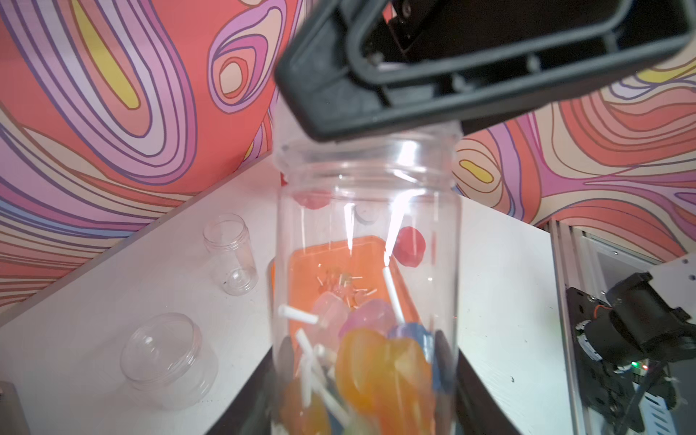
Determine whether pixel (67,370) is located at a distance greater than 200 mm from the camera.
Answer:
Yes
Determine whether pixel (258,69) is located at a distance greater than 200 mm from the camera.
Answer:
Yes
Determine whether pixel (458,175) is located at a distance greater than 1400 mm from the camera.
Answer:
No
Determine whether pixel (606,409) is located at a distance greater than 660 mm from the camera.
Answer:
No
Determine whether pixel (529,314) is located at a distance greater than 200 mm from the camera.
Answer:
Yes
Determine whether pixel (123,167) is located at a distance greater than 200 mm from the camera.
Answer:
Yes
